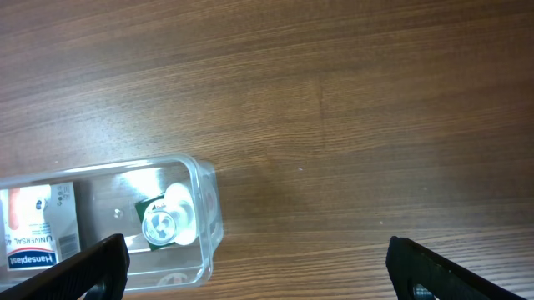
(1) Camera view: the container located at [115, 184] left or right of the gripper?
A: left
B: right
Solution: A
(2) If we only count the gripper's forward direction, how far is the container from the fingertips?
A: 101 cm
B: 50 cm
C: 12 cm
D: 25 cm
Solution: D
